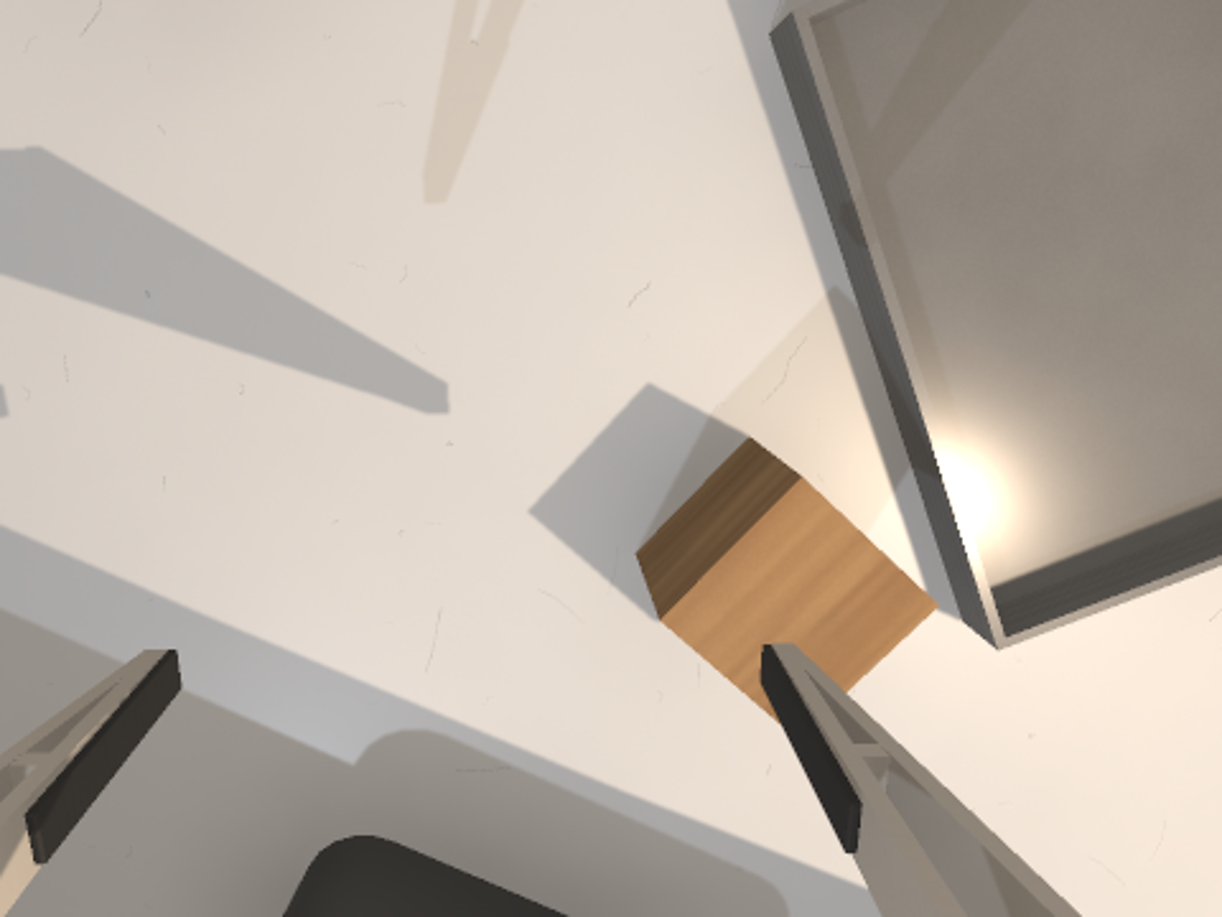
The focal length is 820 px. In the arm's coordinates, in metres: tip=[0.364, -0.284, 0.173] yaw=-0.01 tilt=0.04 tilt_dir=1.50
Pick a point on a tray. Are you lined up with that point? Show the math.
Tray: pixel (1098, 276)
Spot straight below the gripper: (496, 506)
Offset right in the image ≈ 0.143 m
Offset up in the image ≈ 0.057 m
Image right, in the arm's axes = (cos(yaw), sin(yaw)) = (cos(-0.01), sin(-0.01)) = (1.000, -0.010)
Image up, in the arm's axes = (-sin(yaw), cos(yaw)) = (0.010, 1.000)
Move = offset right × image right + offset up × image up = 0.143 × (1.000, -0.010) + 0.057 × (0.010, 1.000) = (0.144, 0.056) m
New position = tip + move = (0.364, -0.284) + (0.144, 0.056) = (0.508, -0.228) m
Distance to move = √(0.144² + 0.056²) = 0.155 m
Lined up (within 0.02 m)? 0.155 ≥ 0.02, so no
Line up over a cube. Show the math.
Cube: pixel (775, 576)
Spot straight below the gripper: (496, 506)
Offset right in the image ≈ 0.059 m
Offset up in the image ≈ -0.003 m
Image right, in the arm's axes = (cos(yaw), sin(yaw)) = (cos(-0.01), sin(-0.01)) = (1.000, -0.010)
Image up, in the arm's axes = (-sin(yaw), cos(yaw)) = (0.010, 1.000)
Move = offset right × image right + offset up × image up = 0.059 × (1.000, -0.010) + (-0.003) × (0.010, 1.000) = (0.059, -0.004) m
New position = tip + move = (0.364, -0.284) + (0.059, -0.004) = (0.423, -0.288) m
Distance to move = √(0.059² + (-0.004)²) = 0.059 m
Lined up already (within 0.02 m)? 0.059 ≥ 0.02, so no
